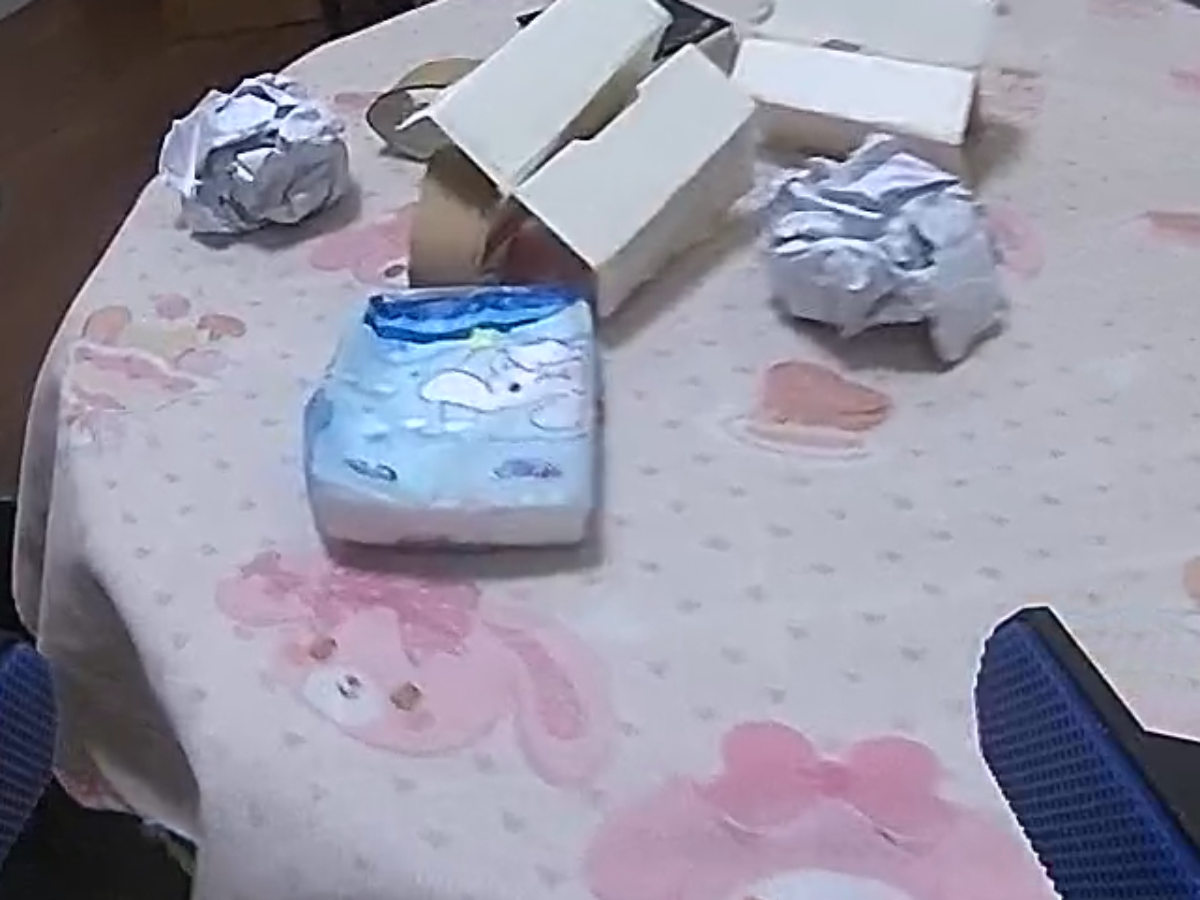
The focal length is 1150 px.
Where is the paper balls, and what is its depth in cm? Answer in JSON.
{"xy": [259, 156], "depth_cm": 32.4}
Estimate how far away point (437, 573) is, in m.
0.226
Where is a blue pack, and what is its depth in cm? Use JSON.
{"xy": [461, 421], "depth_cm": 23.8}
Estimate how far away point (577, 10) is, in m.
0.303
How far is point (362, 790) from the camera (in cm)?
18.4
